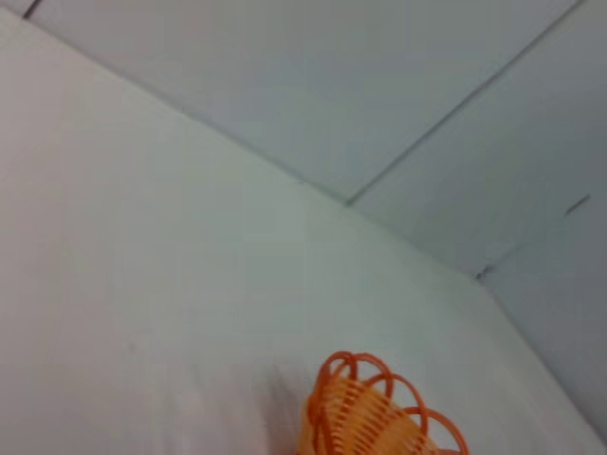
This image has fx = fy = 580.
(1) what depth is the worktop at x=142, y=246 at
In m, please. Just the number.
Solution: 0.292
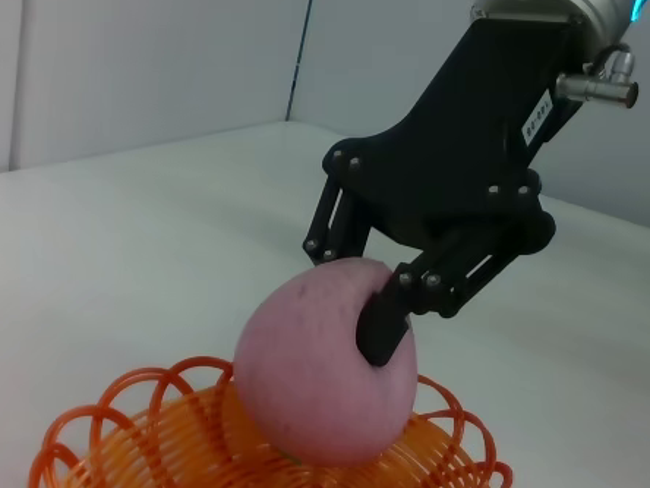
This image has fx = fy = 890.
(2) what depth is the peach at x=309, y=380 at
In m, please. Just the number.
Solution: 0.248
